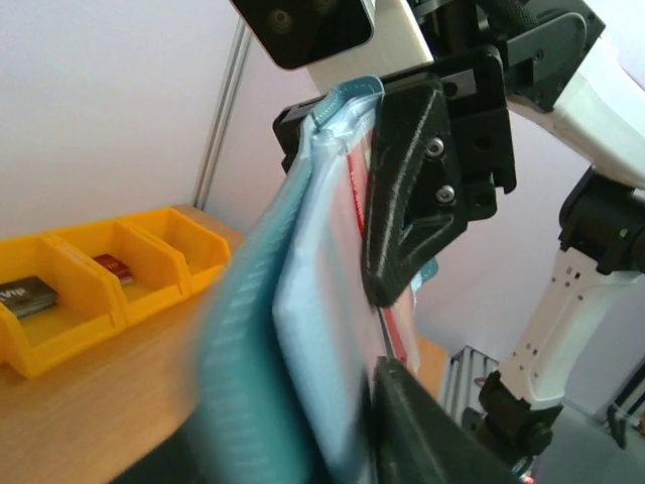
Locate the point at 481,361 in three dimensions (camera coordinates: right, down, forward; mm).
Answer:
(334, 253, 810)

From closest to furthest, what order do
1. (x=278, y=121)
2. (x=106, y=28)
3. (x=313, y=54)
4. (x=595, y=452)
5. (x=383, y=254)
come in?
(x=383, y=254) → (x=313, y=54) → (x=278, y=121) → (x=106, y=28) → (x=595, y=452)

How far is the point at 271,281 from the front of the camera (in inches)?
2.42

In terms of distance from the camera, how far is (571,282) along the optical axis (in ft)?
1.375

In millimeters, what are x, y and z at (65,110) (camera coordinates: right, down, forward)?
(-396, -200, 608)

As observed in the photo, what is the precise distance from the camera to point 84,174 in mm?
692

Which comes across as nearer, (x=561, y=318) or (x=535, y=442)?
(x=561, y=318)

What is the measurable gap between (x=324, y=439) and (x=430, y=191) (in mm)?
114

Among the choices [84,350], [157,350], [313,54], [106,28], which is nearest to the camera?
[313,54]

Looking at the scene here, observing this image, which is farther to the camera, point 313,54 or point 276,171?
point 276,171

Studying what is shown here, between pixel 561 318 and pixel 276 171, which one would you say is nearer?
pixel 561 318

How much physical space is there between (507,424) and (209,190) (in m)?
0.807

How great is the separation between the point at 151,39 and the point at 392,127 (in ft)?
2.304

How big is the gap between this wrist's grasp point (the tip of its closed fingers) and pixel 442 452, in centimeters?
4.3

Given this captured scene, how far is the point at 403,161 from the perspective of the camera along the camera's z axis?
127mm

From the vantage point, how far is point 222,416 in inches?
2.04

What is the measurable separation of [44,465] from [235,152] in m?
0.722

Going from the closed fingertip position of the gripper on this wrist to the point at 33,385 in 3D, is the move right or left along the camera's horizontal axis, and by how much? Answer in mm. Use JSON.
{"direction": "left", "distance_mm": 310}

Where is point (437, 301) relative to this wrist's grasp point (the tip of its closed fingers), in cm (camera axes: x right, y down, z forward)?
(25.1, 10.0, 74.3)

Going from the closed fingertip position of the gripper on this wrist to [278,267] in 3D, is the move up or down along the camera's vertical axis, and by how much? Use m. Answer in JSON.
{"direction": "up", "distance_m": 0.029}

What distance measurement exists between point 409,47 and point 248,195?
0.826 m

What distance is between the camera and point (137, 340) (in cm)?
53.3

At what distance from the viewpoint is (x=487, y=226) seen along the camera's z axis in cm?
76.8

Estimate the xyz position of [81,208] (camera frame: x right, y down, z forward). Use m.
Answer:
(-0.439, -0.057, 0.721)

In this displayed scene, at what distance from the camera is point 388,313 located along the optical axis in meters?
0.127

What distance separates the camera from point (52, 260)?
522 mm

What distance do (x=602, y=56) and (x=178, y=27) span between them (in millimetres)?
697
